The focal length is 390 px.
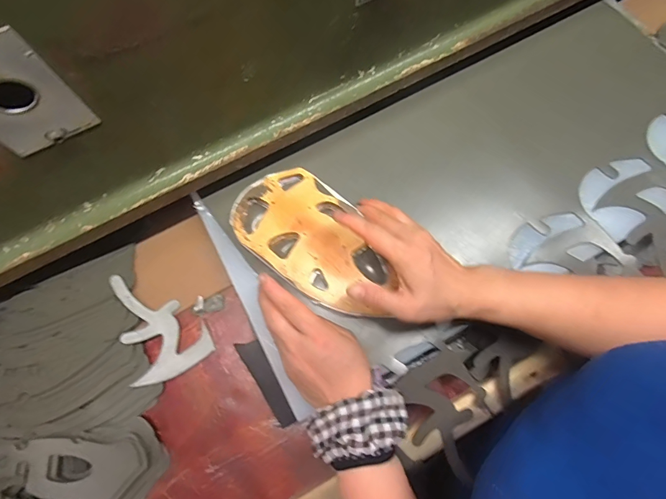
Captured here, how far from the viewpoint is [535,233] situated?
436mm

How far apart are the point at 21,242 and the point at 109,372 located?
155 mm

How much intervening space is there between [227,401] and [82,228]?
23.3 cm

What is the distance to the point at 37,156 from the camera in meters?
0.296

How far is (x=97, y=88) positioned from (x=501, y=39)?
0.423 m

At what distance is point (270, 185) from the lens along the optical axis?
42.1 cm

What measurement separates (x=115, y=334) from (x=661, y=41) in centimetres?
77.3

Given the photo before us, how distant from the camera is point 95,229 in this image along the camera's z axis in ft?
1.249

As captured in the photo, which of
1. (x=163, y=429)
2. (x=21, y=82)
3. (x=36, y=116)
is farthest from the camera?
(x=163, y=429)

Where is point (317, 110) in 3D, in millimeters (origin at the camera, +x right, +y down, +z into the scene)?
(-16, -144, 408)

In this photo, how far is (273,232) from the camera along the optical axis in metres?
0.410

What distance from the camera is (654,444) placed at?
214 millimetres

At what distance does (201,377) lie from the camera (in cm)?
43.9

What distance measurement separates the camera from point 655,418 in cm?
22.2

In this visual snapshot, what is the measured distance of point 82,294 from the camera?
429mm

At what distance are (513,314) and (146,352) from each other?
1.242 ft

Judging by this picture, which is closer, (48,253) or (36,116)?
(36,116)

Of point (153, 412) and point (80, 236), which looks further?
point (153, 412)

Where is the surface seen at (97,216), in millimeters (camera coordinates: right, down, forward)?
(-227, -31, 379)

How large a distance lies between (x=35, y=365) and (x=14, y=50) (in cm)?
32.2

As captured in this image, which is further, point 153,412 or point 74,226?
point 153,412

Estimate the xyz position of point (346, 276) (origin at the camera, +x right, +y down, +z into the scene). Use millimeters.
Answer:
(14, 27, 399)

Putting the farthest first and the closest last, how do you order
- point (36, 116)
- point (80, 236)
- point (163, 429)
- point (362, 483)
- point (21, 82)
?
point (163, 429)
point (80, 236)
point (362, 483)
point (36, 116)
point (21, 82)
